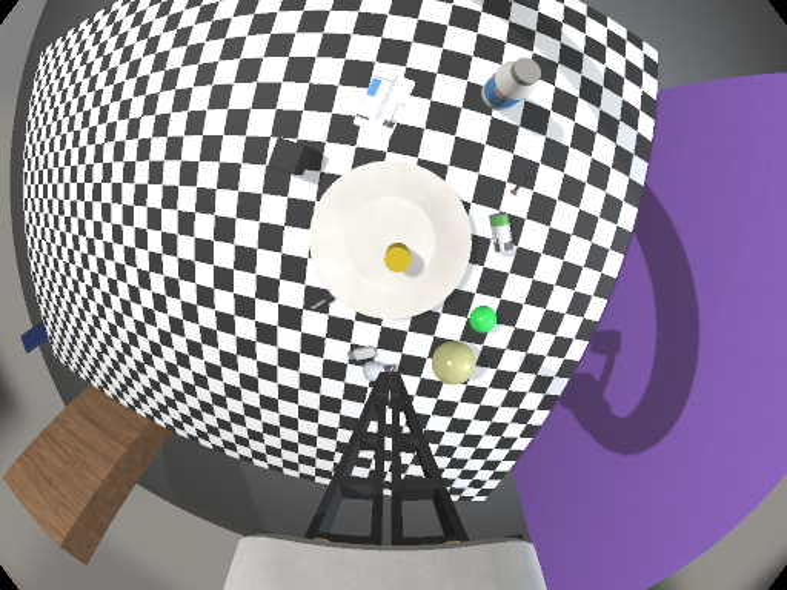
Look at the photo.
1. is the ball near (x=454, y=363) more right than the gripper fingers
yep
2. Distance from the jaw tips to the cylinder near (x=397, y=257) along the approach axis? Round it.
~23 cm
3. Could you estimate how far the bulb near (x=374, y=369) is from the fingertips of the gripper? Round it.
~30 cm
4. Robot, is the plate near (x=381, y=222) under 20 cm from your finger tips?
nope
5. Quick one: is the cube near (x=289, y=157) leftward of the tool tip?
yep
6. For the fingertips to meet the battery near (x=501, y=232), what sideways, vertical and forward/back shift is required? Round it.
right: 14 cm, up: 5 cm, forward: 24 cm
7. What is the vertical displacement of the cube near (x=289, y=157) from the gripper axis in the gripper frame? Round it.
up: 14 cm
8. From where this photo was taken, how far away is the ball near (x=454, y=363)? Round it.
~40 cm
